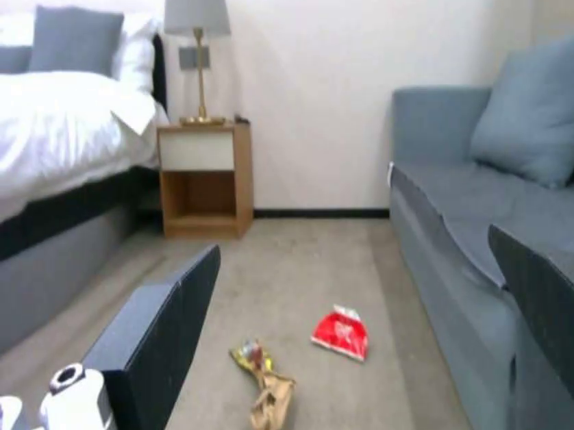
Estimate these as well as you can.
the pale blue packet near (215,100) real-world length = Pale blue packet not visible.
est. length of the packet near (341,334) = 153 mm.
